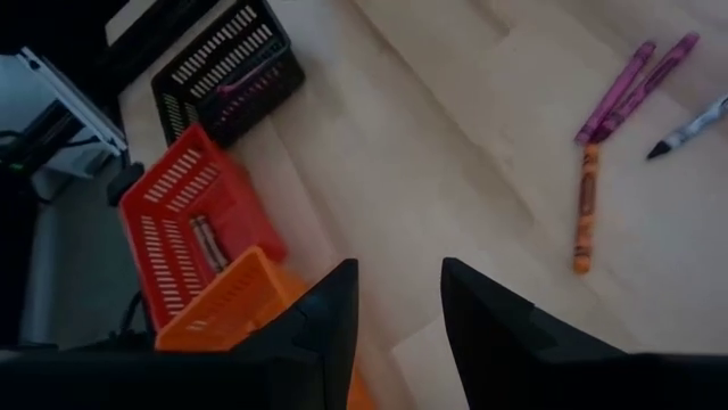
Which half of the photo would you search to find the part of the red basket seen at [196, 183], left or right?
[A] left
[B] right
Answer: [A] left
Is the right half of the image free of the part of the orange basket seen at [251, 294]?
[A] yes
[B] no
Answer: [A] yes
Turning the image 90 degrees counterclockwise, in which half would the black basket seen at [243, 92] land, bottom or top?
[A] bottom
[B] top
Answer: [A] bottom
